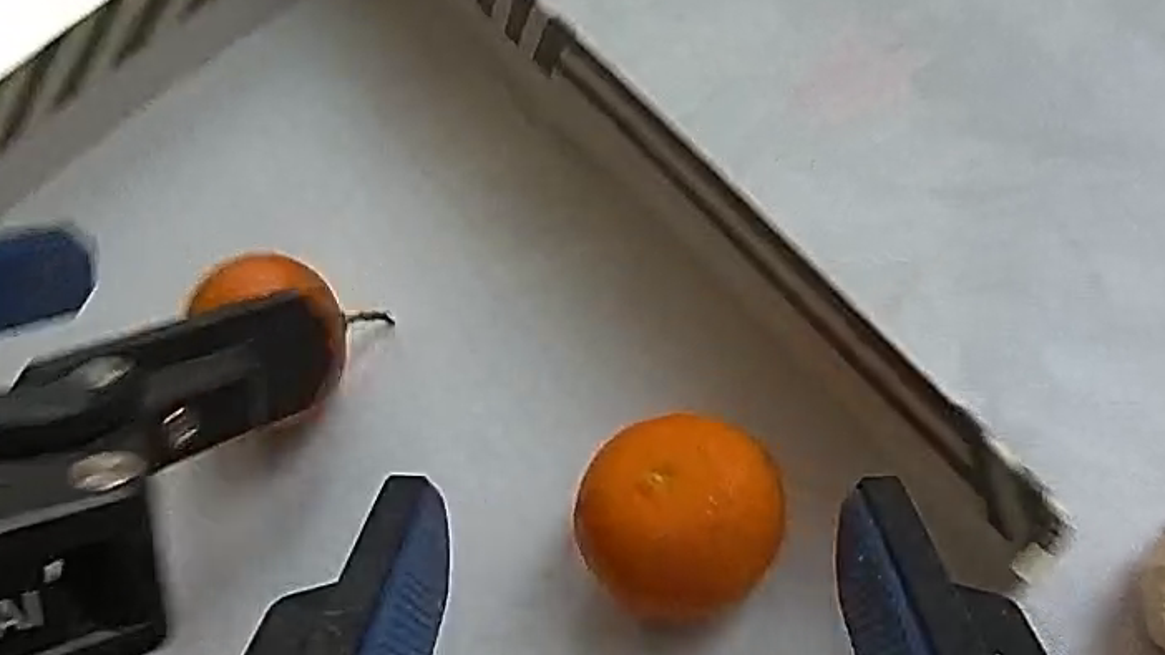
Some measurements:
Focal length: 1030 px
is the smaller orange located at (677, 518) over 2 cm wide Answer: Yes
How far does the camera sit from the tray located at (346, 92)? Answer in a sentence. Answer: The z-distance from the camera to the tray located at (346, 92) is 23.4 cm.
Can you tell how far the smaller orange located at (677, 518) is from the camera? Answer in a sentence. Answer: The photo places the smaller orange located at (677, 518) at a depth of 14.0 cm.
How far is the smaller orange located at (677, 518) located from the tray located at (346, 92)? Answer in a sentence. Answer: Between the smaller orange located at (677, 518) and the tray located at (346, 92), the distance is 14.1 cm.
